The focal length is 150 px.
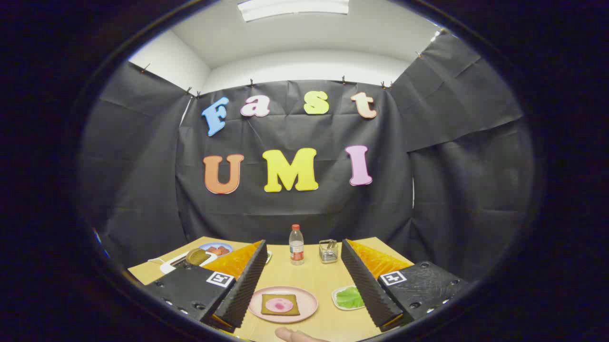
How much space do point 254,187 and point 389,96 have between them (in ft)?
4.524

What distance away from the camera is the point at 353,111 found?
1.050 m

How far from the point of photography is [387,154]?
1003mm

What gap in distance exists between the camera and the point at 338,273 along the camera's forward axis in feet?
1.594

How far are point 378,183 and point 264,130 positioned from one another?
0.899 metres

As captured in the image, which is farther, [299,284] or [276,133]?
[276,133]

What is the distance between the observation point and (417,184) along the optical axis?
890 mm

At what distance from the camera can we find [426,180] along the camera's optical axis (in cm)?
81.1

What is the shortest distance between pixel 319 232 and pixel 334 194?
0.300 meters

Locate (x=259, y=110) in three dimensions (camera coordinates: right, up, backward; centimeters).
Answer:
(-37.7, 55.1, -102.2)

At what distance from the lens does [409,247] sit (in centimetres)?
85.7

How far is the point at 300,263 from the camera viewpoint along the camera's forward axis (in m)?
0.572

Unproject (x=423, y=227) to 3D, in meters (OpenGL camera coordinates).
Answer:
(0.801, -0.428, -0.776)

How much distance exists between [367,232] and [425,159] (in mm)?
724

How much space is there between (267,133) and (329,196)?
646 mm

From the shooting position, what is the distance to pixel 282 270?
523mm

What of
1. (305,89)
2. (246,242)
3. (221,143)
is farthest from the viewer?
(305,89)

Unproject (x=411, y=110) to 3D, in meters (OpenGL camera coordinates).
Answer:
(0.773, 0.555, -0.861)

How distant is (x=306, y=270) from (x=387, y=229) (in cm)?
71.1

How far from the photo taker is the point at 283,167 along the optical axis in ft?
3.231

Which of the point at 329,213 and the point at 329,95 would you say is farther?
the point at 329,95

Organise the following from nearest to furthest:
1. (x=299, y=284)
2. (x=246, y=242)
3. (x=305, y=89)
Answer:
(x=299, y=284) < (x=246, y=242) < (x=305, y=89)
